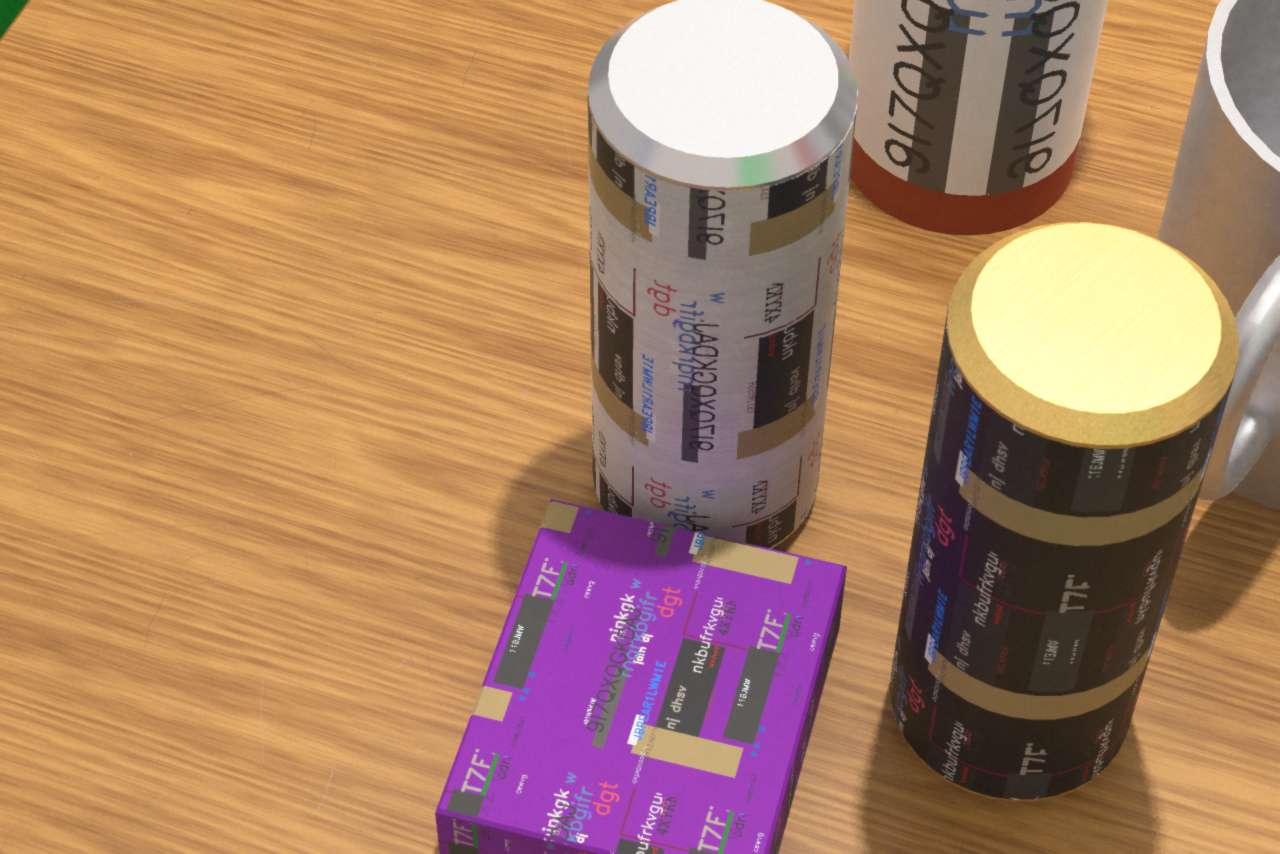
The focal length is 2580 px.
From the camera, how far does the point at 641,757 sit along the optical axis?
53.4cm

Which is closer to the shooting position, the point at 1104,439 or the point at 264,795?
the point at 1104,439

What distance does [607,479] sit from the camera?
1.927ft

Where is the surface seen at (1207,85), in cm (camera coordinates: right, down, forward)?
(12.2, -7.3, 55.4)

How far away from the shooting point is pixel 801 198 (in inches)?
19.73

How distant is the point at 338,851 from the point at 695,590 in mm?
95

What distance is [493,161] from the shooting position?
0.674 metres

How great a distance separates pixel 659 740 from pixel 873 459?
0.110m

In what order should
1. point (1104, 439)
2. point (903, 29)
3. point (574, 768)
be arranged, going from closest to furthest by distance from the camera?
point (1104, 439)
point (574, 768)
point (903, 29)

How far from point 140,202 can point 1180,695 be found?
289mm

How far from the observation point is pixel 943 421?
482 millimetres

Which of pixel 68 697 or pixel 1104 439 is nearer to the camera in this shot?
pixel 1104 439

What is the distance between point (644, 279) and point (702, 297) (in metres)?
0.012

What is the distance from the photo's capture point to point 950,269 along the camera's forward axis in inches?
25.68

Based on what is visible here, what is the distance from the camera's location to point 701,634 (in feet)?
1.814

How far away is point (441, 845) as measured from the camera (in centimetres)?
53.8

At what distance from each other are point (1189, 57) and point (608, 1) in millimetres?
159

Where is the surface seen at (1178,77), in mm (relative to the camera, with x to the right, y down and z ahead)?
(145, -94, 695)

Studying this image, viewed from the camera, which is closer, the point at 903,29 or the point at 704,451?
the point at 704,451

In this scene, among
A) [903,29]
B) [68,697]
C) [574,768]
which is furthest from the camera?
[903,29]

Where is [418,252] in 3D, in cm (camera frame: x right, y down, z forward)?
(-5.6, -4.4, 65.5)

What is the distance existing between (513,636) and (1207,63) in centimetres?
19.3

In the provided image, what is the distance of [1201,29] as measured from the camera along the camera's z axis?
70.6 centimetres
